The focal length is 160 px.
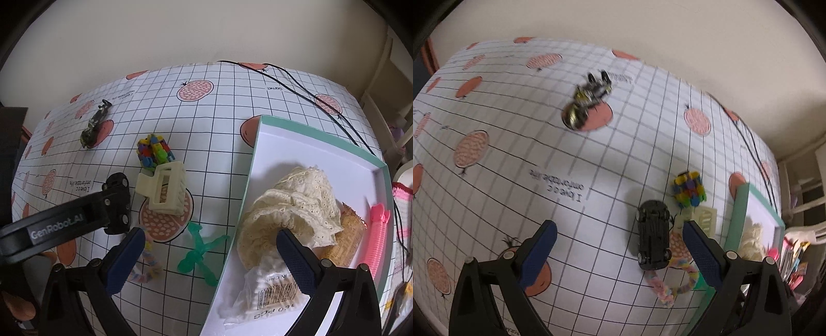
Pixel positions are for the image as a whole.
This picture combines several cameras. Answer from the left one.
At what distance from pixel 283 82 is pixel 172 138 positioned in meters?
0.24

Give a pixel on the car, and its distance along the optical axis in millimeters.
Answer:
[117,181], 168 millimeters

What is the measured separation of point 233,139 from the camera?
0.20 m

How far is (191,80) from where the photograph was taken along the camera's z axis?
0.874 feet

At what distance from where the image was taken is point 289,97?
0.741ft

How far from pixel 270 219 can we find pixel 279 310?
0.280ft

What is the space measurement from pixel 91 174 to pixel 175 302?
0.23 meters

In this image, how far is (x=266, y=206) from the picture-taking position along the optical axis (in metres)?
0.12

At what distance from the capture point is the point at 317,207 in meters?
0.11

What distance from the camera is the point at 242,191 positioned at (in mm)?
173

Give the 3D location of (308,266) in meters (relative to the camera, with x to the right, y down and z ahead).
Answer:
(0.050, 0.043, 0.061)

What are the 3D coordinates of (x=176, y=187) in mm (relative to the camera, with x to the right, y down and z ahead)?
(-31, 5, 150)

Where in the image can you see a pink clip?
(377, 235)

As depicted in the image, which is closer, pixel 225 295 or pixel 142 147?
pixel 225 295

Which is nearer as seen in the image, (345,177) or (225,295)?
(225,295)

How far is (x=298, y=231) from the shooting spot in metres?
0.11

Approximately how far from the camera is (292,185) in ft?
0.44

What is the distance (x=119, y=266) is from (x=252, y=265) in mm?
113

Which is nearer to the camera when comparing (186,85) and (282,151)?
(282,151)
